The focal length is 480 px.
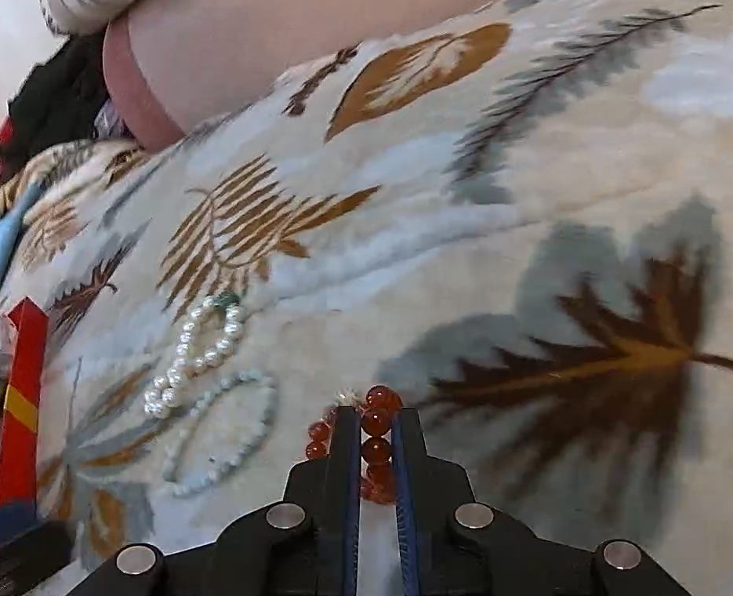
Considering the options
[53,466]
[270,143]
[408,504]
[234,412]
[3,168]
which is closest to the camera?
[408,504]

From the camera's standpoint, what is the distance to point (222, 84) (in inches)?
19.64

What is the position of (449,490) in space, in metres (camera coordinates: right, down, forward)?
(0.015, 0.035, 0.082)

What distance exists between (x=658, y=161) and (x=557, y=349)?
0.10 m

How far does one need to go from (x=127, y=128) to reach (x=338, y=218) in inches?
21.31

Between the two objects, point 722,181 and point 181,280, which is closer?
point 722,181

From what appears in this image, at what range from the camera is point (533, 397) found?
0.15 m

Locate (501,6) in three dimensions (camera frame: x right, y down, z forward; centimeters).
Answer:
(11.9, -25.8, 35.8)

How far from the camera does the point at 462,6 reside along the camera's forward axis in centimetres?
40.8

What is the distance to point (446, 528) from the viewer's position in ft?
0.23

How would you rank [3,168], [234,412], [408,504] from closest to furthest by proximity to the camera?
[408,504] → [234,412] → [3,168]

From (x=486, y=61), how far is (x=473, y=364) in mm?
230

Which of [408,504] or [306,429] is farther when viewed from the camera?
[306,429]

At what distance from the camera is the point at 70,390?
268mm

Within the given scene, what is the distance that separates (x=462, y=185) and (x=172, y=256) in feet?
0.67

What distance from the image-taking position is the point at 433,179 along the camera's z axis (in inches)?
9.32

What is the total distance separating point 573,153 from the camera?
204mm

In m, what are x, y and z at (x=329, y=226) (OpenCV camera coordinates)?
(-0.019, -0.037, 0.248)

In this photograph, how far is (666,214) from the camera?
16.1cm

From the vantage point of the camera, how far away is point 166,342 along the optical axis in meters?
0.26

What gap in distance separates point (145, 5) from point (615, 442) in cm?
61.2

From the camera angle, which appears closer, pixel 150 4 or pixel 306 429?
pixel 306 429

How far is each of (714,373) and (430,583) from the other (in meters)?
0.12
